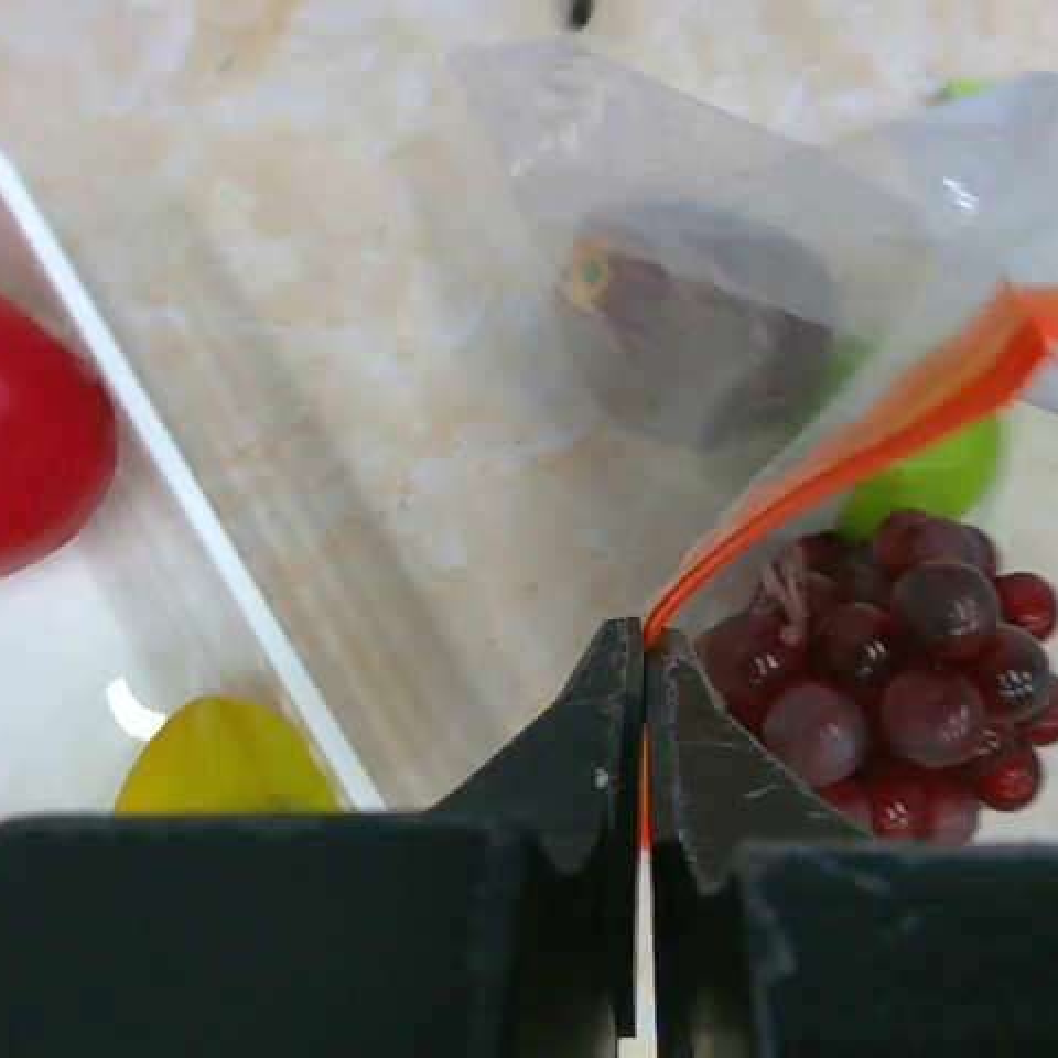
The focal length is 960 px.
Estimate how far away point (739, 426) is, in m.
0.359
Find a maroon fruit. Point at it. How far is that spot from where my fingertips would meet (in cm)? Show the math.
Where the fingertips would meet: pixel (641, 653), depth: about 14.9 cm
Maroon fruit: pixel (940, 594), depth: about 21.1 cm
Forward = object depth - fingertip depth = 21.1 - 14.9 = 6.2 cm
Right of the fingertips: about 6.6 cm
Down from the fingertips: about -0.5 cm
Total distance = sqrt(forward^2 + right^2 + down^2) = sqrt(6.2^2 + 6.6^2 + (-0.5)^2) = 9.1 cm
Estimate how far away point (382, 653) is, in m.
0.305
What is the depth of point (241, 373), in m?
0.313
